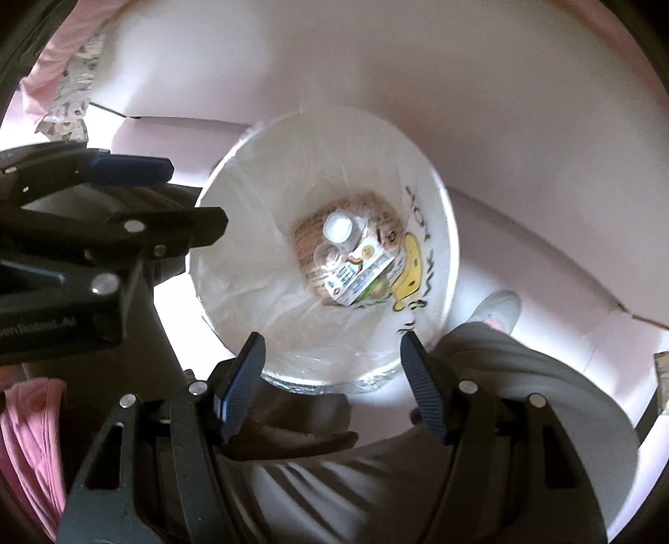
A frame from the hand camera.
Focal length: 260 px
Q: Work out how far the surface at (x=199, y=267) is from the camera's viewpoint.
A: 243 millimeters.
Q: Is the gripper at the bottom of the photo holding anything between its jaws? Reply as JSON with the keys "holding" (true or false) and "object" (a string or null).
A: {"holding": false, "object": null}
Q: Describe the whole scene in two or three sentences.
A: The camera looks down into a round white bin with a clear plastic liner and a few pieces of rubbish at the bottom. Black gripper jaws reach in from the lower edge, and another black mechanical device is at the left. A person in dark grey trousers is by the bin, with some pink fabric at the left edge and pale surfaces all around.
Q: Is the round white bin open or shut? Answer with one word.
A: Open
